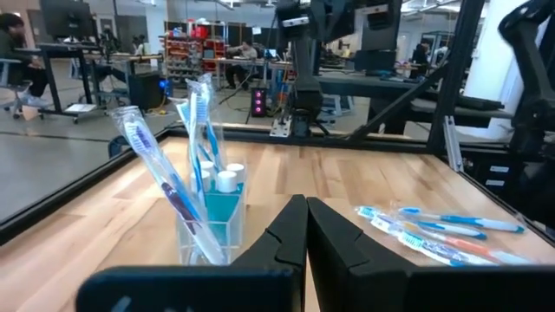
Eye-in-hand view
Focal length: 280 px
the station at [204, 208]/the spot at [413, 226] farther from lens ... the spot at [413, 226]
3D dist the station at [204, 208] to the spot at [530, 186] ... 35.8 inches
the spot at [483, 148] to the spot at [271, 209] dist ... 25.6 inches
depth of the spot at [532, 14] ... 25.8 inches
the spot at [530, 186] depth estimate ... 30.6 inches
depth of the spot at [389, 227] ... 17.1 inches
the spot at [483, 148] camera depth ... 30.0 inches
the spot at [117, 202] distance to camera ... 18.2 inches
